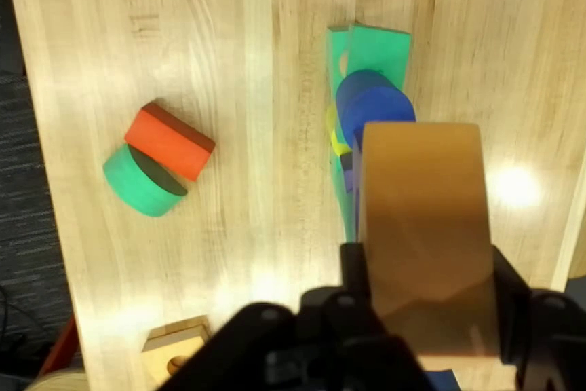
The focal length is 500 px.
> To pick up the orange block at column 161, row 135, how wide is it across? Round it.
2 inches
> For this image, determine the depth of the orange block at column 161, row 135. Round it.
19 inches
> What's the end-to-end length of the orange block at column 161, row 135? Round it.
3 inches
